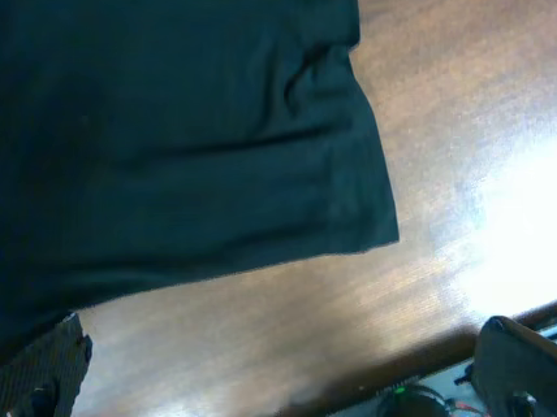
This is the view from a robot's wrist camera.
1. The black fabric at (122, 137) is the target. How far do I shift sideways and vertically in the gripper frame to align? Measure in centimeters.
16.5 centimeters left; 6.8 centimeters down
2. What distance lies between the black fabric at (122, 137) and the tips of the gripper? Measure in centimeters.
38.7 centimeters
